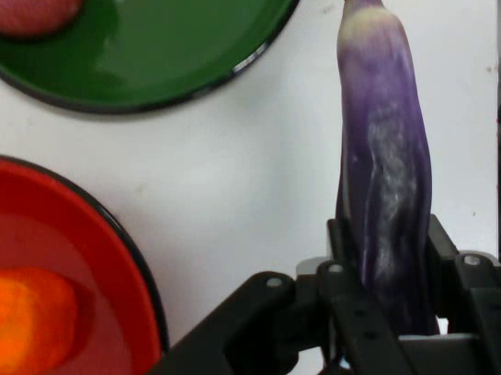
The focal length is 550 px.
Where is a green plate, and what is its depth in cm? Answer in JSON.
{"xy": [184, 56], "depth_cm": 33.6}
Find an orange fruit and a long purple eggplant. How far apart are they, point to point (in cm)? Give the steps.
Orange fruit: at (32, 318), depth ≈ 26.8 cm
Long purple eggplant: at (385, 166), depth ≈ 16.9 cm
Difference in the image plane ≈ 16.8 cm
Depth difference = 26.8 - 16.9 = 9.9 cm
Total distance = √(difference in the image plane² + depth difference²) = √(16.8² + 9.9²) = 19.5 cm
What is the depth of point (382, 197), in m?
0.168
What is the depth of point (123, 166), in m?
0.328
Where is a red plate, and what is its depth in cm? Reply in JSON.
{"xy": [64, 240], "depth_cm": 31.4}
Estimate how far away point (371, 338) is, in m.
0.110
